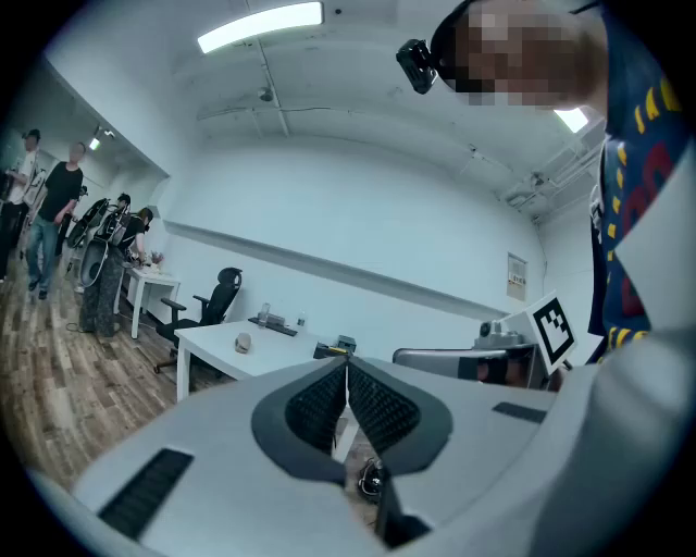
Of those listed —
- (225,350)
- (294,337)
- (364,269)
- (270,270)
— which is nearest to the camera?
(225,350)

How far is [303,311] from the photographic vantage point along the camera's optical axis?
1515 mm

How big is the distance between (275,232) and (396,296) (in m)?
1.351

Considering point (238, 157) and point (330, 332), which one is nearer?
point (330, 332)

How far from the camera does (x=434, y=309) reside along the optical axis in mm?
1545

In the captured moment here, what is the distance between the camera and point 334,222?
153.9 cm

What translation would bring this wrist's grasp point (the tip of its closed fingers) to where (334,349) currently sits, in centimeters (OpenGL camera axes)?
(-9.4, -41.0, -87.1)

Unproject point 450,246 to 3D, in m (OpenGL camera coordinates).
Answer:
(1.055, 0.309, -1.517)

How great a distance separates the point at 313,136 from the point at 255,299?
212.5cm

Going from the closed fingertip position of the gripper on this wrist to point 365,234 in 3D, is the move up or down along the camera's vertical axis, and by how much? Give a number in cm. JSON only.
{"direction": "up", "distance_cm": 45.2}

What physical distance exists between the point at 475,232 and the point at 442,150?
1018mm

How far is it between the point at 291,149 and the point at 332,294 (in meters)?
1.839

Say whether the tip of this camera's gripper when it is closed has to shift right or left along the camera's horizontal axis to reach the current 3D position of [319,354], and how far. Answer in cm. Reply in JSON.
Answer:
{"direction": "left", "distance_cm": 18.4}

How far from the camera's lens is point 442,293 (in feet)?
4.771

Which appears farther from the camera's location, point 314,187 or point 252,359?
point 314,187

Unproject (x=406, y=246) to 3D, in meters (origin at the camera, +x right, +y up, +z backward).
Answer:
(0.555, 0.288, -1.509)

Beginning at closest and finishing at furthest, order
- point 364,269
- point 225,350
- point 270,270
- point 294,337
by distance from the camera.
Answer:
point 225,350 < point 294,337 < point 364,269 < point 270,270

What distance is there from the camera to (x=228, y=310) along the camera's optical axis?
5.050 ft

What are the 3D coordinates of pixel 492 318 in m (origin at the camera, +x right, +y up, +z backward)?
(1.670, -0.487, -1.518)

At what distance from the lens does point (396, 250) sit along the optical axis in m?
1.500

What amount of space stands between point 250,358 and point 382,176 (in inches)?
77.36

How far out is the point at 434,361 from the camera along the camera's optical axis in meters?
0.114

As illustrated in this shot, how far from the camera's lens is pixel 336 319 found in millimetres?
1538

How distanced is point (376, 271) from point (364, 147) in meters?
1.547

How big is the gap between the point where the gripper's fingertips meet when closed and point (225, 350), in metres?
0.855

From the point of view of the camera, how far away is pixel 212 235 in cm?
166.8
